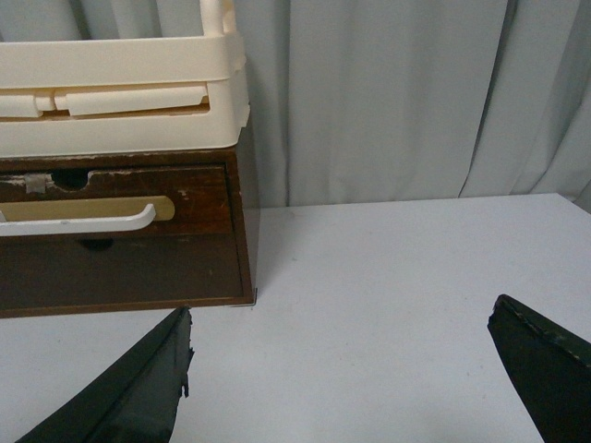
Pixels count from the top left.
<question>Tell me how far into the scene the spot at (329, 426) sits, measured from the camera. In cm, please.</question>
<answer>34.3 cm</answer>
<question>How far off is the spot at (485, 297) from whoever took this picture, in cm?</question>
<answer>49.0 cm</answer>
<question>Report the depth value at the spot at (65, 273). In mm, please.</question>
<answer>434 mm</answer>
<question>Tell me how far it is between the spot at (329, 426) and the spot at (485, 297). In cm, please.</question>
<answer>28.2 cm</answer>
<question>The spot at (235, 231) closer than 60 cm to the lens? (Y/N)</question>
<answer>Y</answer>
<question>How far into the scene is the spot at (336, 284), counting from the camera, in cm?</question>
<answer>51.8 cm</answer>
